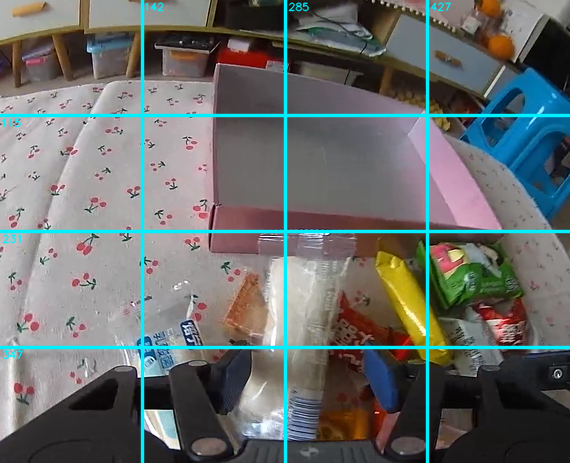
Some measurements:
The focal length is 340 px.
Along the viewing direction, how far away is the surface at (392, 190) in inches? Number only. 12.7
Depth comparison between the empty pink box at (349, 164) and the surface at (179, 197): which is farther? empty pink box at (349, 164)
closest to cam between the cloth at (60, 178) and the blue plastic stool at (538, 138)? cloth
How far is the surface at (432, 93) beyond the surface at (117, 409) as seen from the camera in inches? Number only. 51.8
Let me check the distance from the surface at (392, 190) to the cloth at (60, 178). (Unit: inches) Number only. 11.9
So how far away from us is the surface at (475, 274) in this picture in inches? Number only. 8.6
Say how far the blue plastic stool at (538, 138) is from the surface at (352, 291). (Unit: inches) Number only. 36.4
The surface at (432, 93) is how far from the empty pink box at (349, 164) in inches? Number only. 53.4
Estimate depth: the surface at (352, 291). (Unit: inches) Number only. 9.2
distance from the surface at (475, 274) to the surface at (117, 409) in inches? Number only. 9.3
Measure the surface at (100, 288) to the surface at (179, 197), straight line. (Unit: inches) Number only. 3.6
